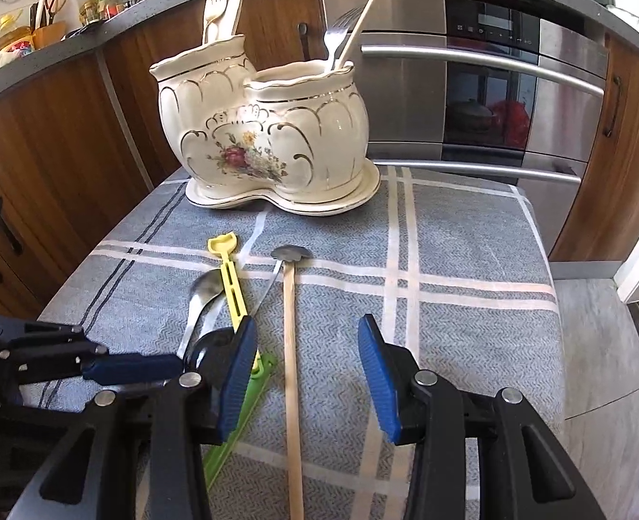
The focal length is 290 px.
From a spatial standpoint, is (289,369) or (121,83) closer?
(289,369)

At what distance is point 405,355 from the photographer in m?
0.09

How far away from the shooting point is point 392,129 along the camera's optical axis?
0.49 meters

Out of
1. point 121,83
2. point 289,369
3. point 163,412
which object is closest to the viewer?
point 163,412

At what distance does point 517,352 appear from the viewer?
14.1 cm

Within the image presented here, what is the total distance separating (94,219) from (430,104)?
27.02 inches

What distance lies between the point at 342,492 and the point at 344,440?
0.091ft

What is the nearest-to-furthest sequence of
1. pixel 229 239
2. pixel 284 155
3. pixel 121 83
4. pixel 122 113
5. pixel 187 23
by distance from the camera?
pixel 284 155, pixel 229 239, pixel 187 23, pixel 121 83, pixel 122 113

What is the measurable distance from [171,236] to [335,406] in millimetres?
213

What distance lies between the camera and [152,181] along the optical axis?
0.63 meters

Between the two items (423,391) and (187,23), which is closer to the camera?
(423,391)

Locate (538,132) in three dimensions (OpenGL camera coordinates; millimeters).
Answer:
(446, 250, -427)

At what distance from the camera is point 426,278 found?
0.618 ft

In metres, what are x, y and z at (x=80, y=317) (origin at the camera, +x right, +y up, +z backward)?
(-0.210, -0.053, -0.192)

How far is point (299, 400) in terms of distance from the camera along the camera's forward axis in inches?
5.60

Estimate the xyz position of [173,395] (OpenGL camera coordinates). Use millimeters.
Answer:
(-40, -38, -68)

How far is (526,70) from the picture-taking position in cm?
31.9

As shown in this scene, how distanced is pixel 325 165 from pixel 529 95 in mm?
497

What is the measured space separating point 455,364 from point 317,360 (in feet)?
0.26

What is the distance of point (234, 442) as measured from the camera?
12.7 cm

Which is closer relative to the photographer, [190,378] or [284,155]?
[190,378]

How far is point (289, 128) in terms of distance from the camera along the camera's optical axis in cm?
17.4

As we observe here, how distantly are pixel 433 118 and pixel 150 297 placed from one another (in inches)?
20.38
